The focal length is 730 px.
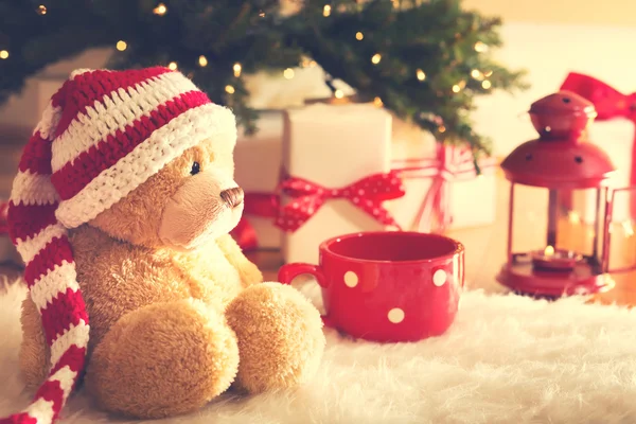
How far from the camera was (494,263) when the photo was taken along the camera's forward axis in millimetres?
1022

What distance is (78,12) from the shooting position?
99cm

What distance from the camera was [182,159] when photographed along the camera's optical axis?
58 cm

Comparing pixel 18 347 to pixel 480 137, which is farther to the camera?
pixel 480 137

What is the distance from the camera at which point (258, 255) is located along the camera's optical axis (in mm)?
1066

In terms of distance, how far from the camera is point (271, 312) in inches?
22.7

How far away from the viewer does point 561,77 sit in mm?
1610

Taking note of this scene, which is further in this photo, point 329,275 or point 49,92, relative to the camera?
point 49,92

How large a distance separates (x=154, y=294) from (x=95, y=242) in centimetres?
7

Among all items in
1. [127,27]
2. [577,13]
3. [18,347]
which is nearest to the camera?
[18,347]

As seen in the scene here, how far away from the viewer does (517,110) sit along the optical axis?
5.22 ft

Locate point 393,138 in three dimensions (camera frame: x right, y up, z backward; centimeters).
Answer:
(11, 11, -107)

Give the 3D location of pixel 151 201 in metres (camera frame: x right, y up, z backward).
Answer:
(-0.13, 0.01, -0.57)

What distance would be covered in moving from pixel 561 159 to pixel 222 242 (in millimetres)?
393

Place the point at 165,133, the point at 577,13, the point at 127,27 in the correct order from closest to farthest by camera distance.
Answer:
the point at 165,133, the point at 127,27, the point at 577,13

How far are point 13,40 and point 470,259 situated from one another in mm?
702

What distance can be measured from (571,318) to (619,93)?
43 cm

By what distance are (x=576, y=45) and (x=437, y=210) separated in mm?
680

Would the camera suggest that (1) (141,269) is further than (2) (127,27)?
No

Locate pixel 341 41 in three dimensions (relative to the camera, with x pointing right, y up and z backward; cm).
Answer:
(3, 24, -103)

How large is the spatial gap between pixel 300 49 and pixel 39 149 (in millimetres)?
481

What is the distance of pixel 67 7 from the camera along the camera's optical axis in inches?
38.8

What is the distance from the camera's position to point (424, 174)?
111 centimetres
